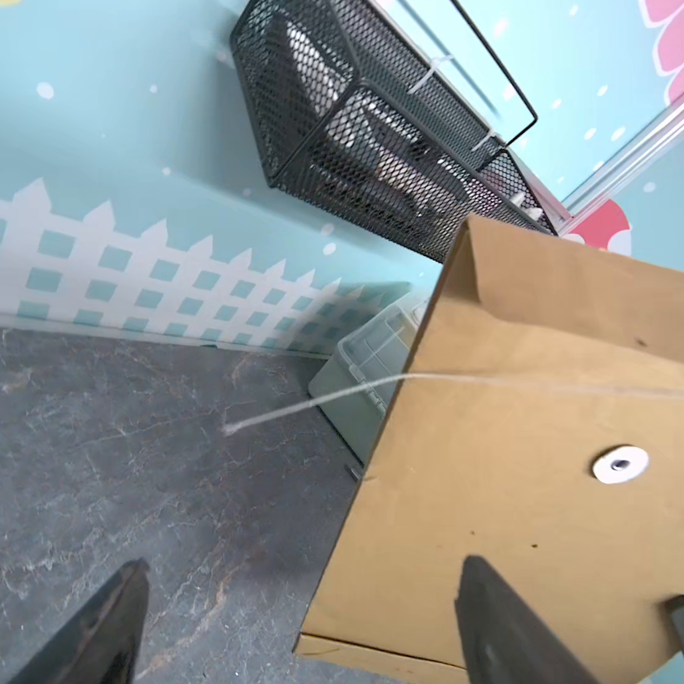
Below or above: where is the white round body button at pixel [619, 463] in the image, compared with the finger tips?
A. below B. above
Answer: B.
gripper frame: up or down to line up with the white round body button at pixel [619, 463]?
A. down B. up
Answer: A.
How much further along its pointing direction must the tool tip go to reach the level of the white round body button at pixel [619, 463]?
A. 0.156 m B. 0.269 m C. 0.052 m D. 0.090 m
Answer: D.
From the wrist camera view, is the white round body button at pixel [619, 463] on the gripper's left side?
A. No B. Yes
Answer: A.
